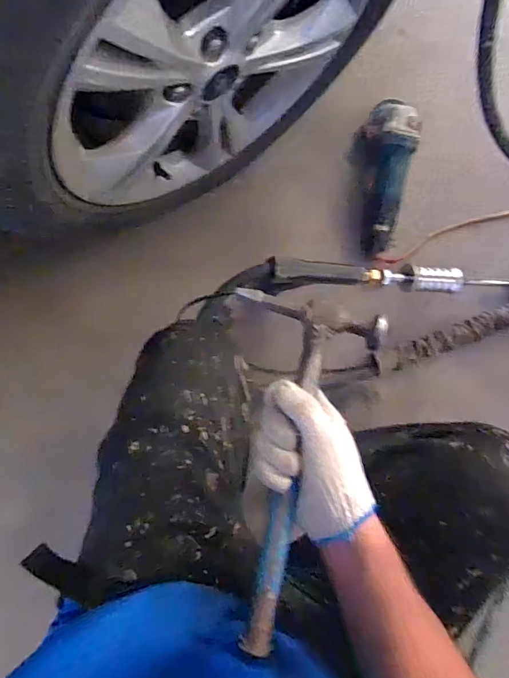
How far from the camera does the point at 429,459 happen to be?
15.63 inches

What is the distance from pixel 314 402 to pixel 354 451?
2.17 inches

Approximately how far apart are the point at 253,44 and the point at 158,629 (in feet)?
1.929

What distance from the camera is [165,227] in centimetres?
81.8

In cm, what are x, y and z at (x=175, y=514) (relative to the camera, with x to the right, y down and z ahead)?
(-8.8, 19.6, 46.3)

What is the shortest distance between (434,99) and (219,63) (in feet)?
1.987

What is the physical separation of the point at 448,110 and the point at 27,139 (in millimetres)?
810

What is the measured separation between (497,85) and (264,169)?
0.712m

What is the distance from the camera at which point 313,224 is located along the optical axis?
789 mm

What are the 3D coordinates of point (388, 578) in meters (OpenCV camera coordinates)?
(0.107, 0.192, 0.333)

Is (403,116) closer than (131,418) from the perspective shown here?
No

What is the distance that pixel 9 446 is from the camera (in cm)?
80.6

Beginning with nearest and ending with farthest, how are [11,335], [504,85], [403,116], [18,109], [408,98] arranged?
[18,109] < [403,116] < [11,335] < [408,98] < [504,85]

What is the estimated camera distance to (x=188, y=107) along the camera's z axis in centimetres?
49.2

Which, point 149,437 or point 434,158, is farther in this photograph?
point 434,158

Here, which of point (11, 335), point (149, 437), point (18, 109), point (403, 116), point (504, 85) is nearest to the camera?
point (18, 109)

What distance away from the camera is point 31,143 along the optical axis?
1.177 feet

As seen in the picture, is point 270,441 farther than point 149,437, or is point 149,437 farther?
point 149,437

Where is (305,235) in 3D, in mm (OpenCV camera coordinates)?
(96, -197, 792)

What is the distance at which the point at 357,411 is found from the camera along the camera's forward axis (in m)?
0.780

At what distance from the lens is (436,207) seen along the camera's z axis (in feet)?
3.062

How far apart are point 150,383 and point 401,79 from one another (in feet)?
2.744

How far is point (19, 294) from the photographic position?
772 mm
